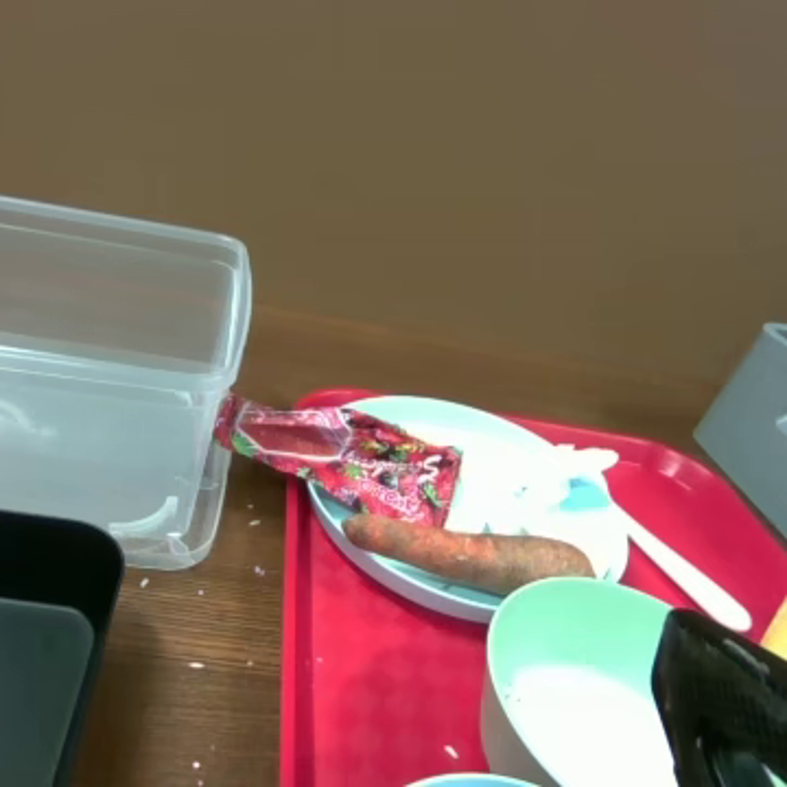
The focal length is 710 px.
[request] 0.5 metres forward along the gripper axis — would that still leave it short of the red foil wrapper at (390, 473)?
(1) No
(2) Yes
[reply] (1)
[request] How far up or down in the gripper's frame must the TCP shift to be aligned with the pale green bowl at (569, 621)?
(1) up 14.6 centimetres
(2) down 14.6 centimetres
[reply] (2)
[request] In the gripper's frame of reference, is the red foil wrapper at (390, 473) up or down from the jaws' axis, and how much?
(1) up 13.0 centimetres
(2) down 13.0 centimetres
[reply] (2)
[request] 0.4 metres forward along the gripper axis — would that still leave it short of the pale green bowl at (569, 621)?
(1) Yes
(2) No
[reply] (2)
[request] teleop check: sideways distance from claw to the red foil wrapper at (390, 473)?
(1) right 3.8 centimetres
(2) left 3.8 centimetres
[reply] (1)
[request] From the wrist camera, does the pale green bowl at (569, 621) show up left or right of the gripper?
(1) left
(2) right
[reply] (2)
